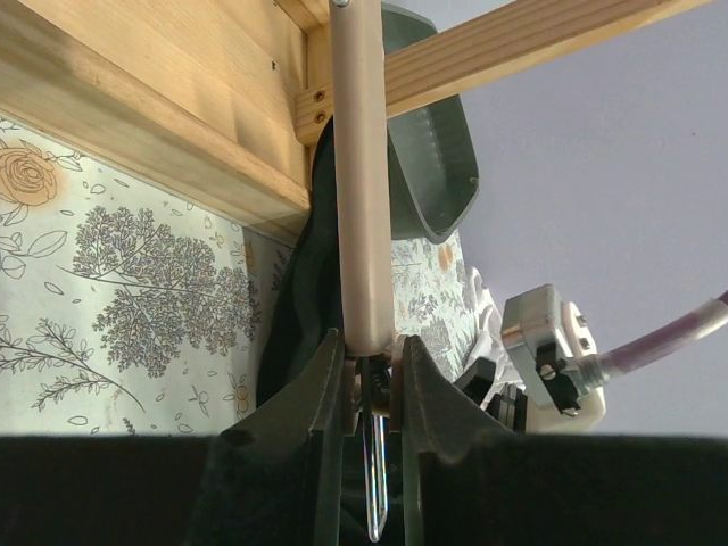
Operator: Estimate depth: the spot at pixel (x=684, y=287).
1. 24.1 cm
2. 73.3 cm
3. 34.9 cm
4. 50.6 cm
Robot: 2. 73.3 cm
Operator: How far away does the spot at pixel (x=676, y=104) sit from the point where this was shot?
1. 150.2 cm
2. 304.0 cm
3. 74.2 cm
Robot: 3. 74.2 cm
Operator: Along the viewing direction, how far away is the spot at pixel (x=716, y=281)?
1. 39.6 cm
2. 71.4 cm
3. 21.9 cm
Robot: 2. 71.4 cm
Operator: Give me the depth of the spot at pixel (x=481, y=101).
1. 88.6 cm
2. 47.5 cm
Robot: 1. 88.6 cm
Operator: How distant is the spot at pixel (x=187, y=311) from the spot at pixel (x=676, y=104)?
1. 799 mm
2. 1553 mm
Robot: 1. 799 mm
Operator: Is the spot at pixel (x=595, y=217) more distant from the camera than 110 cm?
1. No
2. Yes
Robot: 1. No
